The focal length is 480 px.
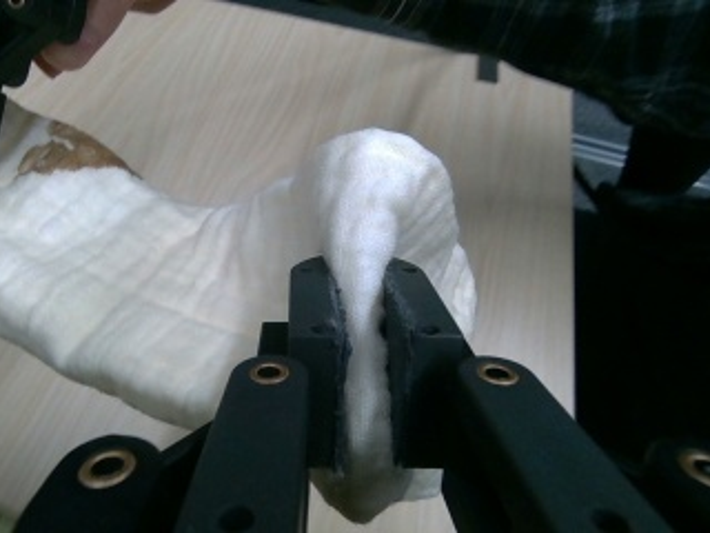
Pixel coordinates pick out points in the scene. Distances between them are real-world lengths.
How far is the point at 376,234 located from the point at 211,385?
49 mm

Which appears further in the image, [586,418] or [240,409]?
[586,418]

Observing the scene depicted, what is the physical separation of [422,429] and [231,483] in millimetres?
40

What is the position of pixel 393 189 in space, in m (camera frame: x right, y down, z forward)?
(0.009, -0.017, 0.110)

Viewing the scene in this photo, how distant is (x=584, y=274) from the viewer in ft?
1.532

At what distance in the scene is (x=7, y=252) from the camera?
135mm

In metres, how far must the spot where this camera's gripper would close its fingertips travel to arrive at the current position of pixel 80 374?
0.080

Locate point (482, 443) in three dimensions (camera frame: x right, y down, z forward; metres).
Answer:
(0.016, 0.023, 0.063)

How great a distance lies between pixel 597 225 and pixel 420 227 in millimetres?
443

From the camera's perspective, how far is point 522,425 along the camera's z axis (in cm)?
6.2

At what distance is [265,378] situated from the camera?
2.72 inches

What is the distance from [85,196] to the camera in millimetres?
151

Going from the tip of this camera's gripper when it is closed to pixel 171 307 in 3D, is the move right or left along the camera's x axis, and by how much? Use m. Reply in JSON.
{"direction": "left", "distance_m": 0.048}

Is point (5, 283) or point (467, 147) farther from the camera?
point (467, 147)

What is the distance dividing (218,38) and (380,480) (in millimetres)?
505

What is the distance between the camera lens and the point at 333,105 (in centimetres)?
44.9

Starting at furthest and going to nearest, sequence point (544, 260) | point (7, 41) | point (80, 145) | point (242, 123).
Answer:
point (242, 123)
point (544, 260)
point (80, 145)
point (7, 41)

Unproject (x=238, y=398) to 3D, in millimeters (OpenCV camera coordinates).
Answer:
(-16, 18, 64)

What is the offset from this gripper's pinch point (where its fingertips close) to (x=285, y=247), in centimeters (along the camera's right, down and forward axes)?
(-1.8, -1.3, 1.3)

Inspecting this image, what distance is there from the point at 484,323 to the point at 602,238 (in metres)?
0.223

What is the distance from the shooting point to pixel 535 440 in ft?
0.195

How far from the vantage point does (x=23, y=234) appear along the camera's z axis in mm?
141

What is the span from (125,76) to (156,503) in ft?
1.580

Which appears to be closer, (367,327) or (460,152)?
(367,327)

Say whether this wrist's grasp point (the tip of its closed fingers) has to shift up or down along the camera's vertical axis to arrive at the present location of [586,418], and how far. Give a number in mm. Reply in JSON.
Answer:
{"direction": "down", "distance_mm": 111}

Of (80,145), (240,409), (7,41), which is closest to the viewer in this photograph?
(240,409)

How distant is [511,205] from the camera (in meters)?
0.406
